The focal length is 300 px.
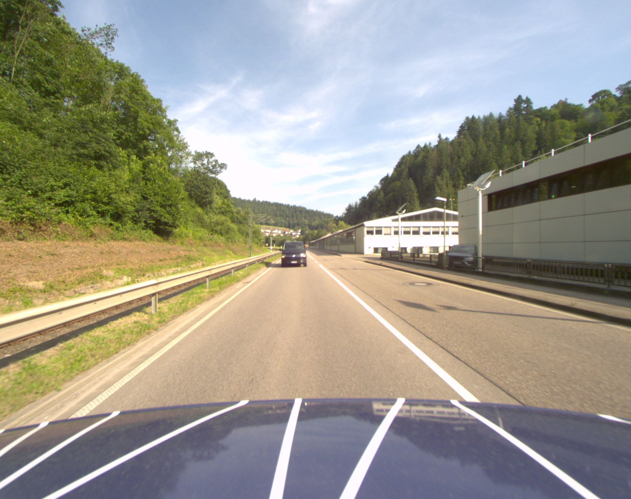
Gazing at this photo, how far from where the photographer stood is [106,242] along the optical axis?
20.9 m

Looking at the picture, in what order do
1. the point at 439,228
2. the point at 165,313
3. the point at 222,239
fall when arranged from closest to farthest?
the point at 165,313
the point at 439,228
the point at 222,239

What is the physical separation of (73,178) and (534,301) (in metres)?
24.9

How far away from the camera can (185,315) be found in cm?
705

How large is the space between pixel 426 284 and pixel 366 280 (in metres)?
2.72

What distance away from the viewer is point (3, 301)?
9.96 m

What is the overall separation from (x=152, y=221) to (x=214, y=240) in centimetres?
2233

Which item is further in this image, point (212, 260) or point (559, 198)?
point (212, 260)

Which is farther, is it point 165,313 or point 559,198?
point 559,198

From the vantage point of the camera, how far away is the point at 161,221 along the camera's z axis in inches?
1118

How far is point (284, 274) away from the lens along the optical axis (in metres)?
17.5

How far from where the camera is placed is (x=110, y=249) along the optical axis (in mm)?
19108

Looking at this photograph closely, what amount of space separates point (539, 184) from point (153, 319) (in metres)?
24.1

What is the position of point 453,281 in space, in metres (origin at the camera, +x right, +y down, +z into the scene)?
(5.40, 1.25, 12.36)

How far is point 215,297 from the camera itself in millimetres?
9458

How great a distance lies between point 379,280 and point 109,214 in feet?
68.8

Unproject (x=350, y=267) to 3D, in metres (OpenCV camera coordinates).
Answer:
(2.36, 1.28, 21.35)

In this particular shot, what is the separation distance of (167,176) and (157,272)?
43.5ft

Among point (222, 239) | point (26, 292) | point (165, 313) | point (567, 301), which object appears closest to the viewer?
point (165, 313)

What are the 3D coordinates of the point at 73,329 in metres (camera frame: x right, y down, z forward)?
(-3.22, 1.06, 3.86)

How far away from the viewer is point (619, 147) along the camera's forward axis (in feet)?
51.0

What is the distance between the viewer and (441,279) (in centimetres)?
1283

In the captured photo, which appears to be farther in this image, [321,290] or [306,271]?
[306,271]
